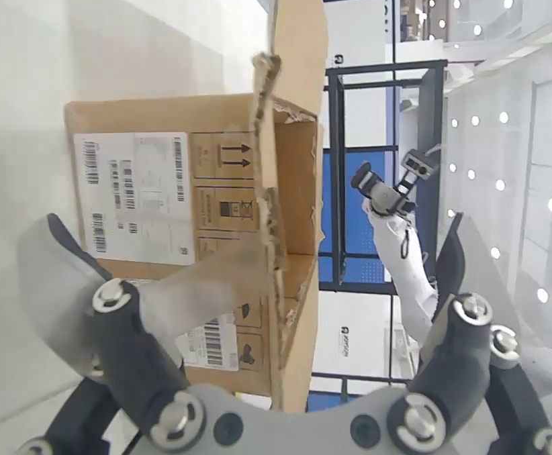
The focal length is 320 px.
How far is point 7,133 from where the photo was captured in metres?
0.206

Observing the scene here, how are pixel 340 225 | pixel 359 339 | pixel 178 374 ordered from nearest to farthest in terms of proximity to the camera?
pixel 178 374 < pixel 340 225 < pixel 359 339

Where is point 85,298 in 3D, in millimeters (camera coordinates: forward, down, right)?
(86, 18, -49)

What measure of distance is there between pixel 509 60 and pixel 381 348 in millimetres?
4461

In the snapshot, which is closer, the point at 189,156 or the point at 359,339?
the point at 189,156

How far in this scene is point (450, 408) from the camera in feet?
0.201

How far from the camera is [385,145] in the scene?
2.999 m

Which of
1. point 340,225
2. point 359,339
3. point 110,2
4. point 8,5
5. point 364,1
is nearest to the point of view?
point 8,5

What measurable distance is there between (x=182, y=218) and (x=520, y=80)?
6102 millimetres

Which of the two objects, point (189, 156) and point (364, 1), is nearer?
point (189, 156)

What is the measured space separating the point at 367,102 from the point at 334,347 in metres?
2.549

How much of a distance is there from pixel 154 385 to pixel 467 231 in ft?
0.345

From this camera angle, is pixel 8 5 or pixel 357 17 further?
pixel 357 17

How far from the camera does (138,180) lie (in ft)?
0.785

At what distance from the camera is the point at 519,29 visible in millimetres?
3813

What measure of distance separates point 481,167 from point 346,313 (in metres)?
4.013

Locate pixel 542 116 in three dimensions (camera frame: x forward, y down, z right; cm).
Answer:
(423.5, -161.9, 391.6)

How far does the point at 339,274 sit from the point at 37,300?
1144mm

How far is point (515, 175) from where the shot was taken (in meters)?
4.691

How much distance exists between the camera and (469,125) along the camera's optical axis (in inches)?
213.56

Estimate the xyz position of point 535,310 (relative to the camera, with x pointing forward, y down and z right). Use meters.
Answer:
(4.493, 1.253, 3.856)

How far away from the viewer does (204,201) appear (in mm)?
230

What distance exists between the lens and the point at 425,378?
67mm
